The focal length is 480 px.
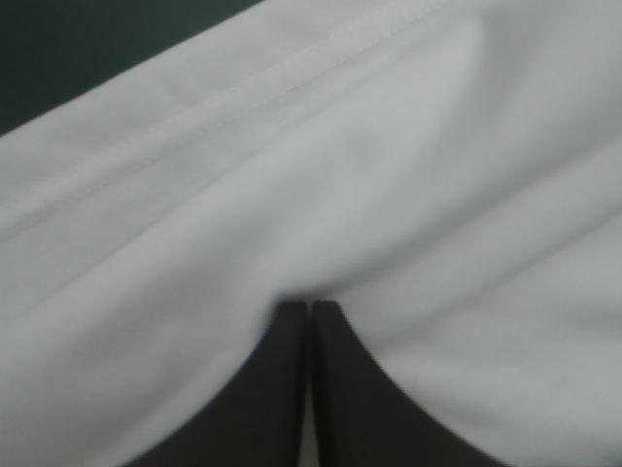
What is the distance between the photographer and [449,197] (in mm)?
124

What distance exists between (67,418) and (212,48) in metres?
0.10

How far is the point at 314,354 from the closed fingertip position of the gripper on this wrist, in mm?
15

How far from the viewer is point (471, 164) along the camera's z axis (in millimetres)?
125

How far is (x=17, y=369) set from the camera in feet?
0.37

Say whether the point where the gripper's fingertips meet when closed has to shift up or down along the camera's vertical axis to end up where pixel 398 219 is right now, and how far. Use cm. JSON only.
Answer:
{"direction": "up", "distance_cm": 2.9}

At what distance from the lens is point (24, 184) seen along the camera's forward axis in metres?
0.12

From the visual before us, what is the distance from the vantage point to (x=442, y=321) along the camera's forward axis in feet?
0.43

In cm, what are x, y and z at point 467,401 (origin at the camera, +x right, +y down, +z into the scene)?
(4.4, 5.3, 13.3)

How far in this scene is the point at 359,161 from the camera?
0.399 ft

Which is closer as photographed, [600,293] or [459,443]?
[459,443]

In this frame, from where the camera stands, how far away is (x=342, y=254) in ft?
0.40

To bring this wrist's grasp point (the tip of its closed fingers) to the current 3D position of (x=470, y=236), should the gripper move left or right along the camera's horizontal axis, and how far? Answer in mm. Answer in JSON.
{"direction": "right", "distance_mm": 42}

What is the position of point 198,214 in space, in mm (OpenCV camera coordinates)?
(-26, 1, 118)

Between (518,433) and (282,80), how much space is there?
4.56 inches

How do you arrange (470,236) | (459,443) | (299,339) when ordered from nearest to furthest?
(459,443) → (299,339) → (470,236)

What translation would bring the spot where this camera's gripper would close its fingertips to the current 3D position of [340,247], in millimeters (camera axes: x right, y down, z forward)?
(7, -22, 2)

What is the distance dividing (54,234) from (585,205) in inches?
5.39

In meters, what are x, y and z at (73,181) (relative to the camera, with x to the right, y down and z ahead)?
(-0.056, -0.007, 0.117)

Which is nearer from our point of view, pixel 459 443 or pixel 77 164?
pixel 459 443

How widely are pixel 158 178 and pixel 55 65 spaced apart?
0.04 m

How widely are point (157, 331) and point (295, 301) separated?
0.114 feet

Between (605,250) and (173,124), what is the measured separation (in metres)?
0.12

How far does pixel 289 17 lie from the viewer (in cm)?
12.0

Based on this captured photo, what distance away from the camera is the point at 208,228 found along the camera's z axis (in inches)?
4.62

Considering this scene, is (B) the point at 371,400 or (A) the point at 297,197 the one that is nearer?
(B) the point at 371,400

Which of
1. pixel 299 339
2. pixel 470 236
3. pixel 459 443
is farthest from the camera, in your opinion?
pixel 470 236
